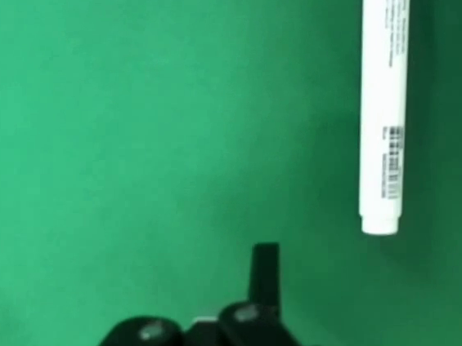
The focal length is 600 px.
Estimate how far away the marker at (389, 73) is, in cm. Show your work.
Real size ~ 1.5 cm
Edges: (362, 73), (406, 74)
Apparent size = sqrt((406 - 362)**2 + (74 - 73)**2) = 44 px
Depth = focal length * real size / apparent size = 600 * 1.5 / 44 = 20.5 cm
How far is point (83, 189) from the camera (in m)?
0.223
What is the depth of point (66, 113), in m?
0.216
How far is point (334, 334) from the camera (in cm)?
23.8
